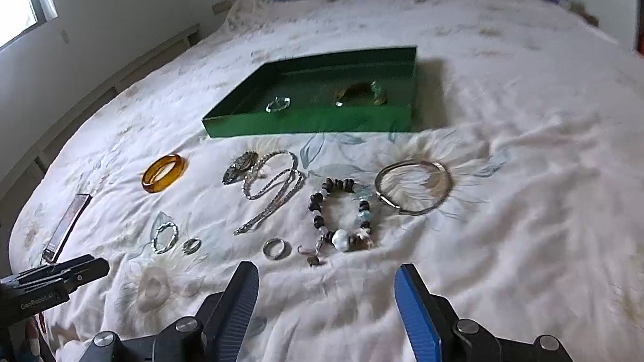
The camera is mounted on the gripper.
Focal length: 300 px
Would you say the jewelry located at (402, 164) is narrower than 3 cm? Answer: no
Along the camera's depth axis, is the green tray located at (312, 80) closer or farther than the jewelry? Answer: farther
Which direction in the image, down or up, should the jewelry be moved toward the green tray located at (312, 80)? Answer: up
